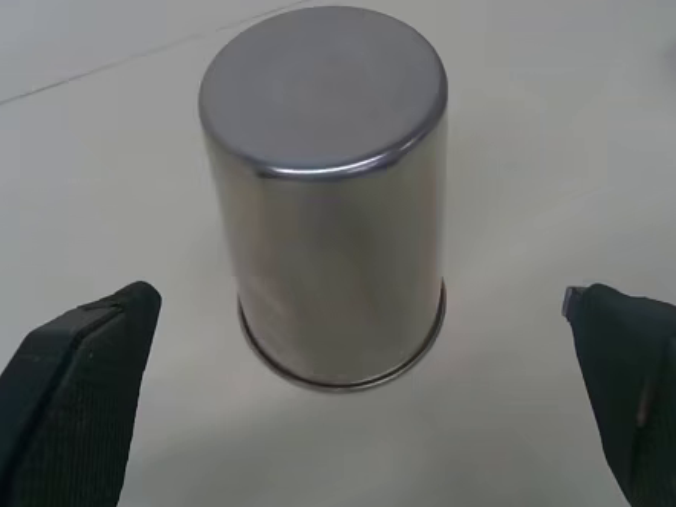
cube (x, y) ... Not in frame
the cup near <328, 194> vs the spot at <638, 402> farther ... The cup near <328, 194>
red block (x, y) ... Not in view
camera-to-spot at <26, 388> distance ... 6.4 centimetres
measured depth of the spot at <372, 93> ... 11.6 centimetres
